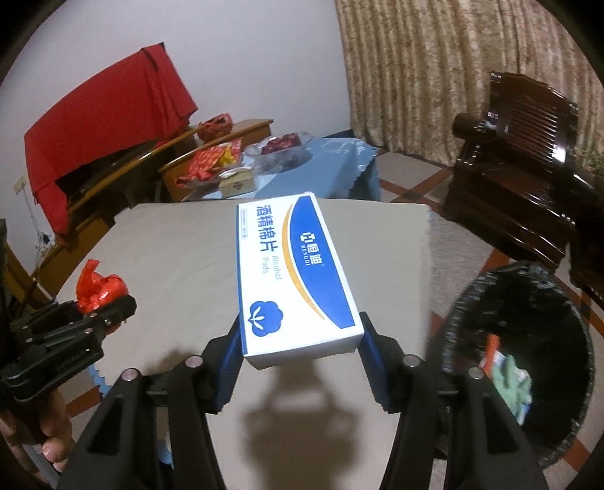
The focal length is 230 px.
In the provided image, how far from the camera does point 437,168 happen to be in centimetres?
167.6

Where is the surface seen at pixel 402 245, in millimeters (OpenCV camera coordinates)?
(191, -22, 416)

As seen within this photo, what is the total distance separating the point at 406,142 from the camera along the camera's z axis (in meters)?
1.906

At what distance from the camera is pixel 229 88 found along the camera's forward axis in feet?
4.700

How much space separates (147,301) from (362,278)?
18.21 inches

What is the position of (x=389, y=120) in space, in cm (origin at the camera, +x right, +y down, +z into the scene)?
(85.5, -134.9, 189.2)

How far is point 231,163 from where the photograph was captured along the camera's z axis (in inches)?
30.81

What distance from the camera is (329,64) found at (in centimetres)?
174.9

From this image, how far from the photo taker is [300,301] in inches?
4.16

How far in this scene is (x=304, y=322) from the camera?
99 millimetres

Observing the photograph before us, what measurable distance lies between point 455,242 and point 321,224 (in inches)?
47.78

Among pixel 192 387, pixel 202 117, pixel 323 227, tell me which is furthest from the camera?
pixel 202 117

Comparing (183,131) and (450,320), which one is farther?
(183,131)

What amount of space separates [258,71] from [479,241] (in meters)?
2.054

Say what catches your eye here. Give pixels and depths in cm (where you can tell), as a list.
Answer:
- red bag (100, 288)
- table (181, 245): 56.9 cm
- black-lined trash bin (521, 339)
- dark wooden chair (521, 158)

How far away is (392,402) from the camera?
0.205 feet

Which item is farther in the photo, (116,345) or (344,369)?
(116,345)

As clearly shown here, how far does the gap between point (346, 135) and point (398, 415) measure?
2698 millimetres
